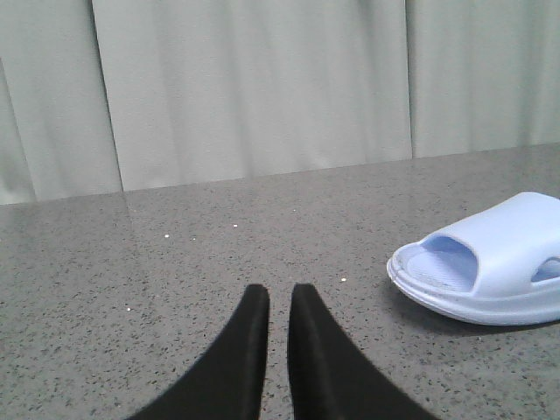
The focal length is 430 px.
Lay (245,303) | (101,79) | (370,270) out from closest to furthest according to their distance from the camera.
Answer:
(245,303), (370,270), (101,79)

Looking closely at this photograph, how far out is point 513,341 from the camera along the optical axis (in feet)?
0.843

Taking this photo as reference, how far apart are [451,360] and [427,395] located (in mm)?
32

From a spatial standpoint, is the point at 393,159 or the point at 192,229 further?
the point at 393,159

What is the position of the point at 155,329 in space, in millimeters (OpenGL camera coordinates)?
(-87, -95, -301)

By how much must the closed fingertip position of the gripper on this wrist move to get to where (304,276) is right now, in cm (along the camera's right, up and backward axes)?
(1.9, -3.5, -23.4)

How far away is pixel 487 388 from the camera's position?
0.741 feet

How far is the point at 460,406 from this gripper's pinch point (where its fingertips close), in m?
0.153

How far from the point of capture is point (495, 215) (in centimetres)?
30.8

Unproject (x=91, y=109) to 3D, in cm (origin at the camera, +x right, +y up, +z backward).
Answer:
(-25.9, 11.4, -59.6)

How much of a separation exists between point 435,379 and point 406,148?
480mm

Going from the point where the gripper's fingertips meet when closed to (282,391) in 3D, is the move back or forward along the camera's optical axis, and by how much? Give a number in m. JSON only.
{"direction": "forward", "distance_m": 0.120}

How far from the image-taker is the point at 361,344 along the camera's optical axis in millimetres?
267

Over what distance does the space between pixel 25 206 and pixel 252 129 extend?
1.105ft

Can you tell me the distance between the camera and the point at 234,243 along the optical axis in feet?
1.396

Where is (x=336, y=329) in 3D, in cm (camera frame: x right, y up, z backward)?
(1.2, -2.8, -9.0)

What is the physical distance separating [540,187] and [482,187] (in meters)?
0.060

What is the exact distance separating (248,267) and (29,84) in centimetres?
42.2

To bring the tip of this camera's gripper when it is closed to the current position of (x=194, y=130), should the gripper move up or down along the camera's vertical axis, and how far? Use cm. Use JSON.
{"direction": "up", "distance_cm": 12.2}

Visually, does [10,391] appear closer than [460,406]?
No

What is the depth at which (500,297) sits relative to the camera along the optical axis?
0.259 meters

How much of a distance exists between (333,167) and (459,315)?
0.425 metres

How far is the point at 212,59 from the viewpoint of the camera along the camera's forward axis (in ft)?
1.964

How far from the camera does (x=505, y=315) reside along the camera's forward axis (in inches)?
10.21

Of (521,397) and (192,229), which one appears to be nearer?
(521,397)

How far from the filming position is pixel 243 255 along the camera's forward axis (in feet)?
1.307

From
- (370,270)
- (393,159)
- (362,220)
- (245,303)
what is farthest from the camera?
(393,159)
